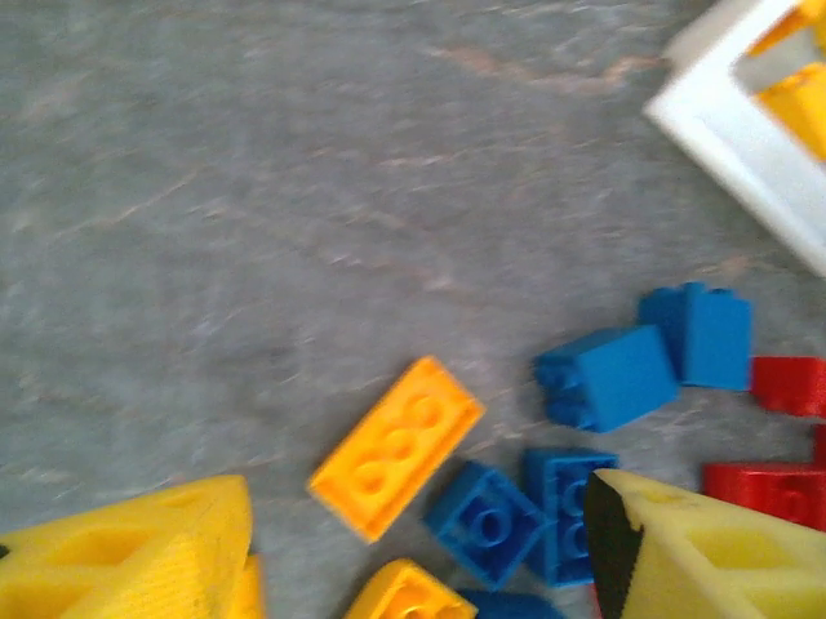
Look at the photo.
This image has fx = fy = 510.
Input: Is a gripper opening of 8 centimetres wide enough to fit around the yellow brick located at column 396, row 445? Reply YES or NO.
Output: YES
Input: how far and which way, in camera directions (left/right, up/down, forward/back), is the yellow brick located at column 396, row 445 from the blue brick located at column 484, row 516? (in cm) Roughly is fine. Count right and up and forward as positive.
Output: -3, +3, +0
